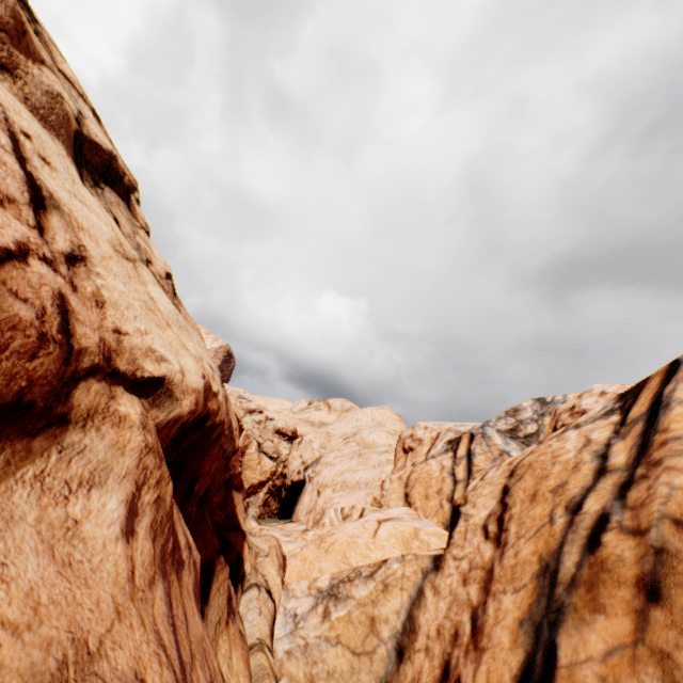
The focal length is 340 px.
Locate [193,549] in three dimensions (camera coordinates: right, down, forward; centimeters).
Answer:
(-257, 361, 594)

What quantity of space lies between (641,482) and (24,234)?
10.2m

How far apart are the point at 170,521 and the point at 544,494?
8915mm

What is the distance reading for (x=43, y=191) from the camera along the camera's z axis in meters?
4.66

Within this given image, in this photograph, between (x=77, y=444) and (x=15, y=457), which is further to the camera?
(x=77, y=444)

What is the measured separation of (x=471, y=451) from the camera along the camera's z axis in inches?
795

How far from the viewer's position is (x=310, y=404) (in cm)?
6812

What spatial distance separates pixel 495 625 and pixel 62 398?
933 centimetres

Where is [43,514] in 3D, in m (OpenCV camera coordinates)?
(-2.70, 1.57, 3.09)

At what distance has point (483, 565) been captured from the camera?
9789 millimetres

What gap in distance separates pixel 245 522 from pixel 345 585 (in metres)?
6.08

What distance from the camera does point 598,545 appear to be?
6.11m

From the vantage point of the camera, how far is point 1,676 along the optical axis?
6.59 feet

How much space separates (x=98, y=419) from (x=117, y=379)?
0.74 m

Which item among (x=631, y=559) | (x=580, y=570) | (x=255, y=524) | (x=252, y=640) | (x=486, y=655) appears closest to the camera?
(x=631, y=559)

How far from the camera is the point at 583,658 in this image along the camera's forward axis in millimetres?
5012

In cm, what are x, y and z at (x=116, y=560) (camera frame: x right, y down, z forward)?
(-234, 229, 356)

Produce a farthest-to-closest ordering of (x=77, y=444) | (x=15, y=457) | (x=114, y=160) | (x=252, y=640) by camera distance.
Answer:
1. (x=252, y=640)
2. (x=114, y=160)
3. (x=77, y=444)
4. (x=15, y=457)

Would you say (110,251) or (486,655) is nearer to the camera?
(110,251)

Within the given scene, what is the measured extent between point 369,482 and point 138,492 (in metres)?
25.7

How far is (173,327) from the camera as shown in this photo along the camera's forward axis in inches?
286

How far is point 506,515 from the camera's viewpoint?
10383 mm

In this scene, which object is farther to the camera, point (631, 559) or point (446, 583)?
point (446, 583)
